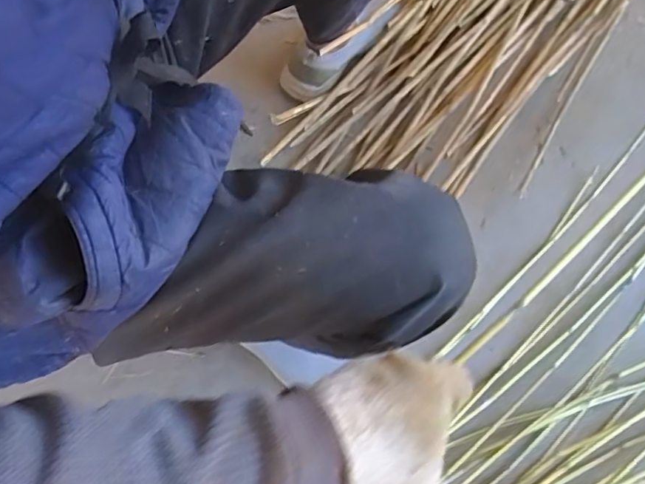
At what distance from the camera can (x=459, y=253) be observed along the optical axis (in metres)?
0.429

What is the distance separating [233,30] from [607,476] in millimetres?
790

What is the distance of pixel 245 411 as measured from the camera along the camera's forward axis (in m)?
0.334

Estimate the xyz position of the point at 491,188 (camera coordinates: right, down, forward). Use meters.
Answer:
(0.287, -0.095, 1.024)

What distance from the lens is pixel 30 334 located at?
1.252ft

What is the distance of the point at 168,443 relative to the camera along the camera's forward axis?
30.2cm

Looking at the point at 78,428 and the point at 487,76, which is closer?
the point at 78,428

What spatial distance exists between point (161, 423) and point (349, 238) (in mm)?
176

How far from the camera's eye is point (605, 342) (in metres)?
0.949

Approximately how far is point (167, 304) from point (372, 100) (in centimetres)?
65.9

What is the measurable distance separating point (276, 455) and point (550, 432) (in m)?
0.678

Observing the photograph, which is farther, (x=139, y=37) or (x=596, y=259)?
(x=596, y=259)

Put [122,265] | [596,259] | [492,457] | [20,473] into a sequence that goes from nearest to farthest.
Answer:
[20,473], [122,265], [492,457], [596,259]

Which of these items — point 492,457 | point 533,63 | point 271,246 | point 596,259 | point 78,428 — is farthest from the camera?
point 533,63

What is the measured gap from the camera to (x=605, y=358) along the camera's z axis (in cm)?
93.8

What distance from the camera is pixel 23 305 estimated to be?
34.2 cm

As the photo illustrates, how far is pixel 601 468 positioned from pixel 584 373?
13.1cm

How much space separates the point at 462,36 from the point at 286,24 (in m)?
0.316

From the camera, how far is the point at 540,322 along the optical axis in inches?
36.05

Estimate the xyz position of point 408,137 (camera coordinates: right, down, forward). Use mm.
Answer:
(139, -172, 962)

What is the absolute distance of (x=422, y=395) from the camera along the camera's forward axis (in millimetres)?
396

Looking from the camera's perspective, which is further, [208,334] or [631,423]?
[631,423]

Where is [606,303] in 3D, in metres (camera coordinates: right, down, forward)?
(0.433, 0.092, 0.941)
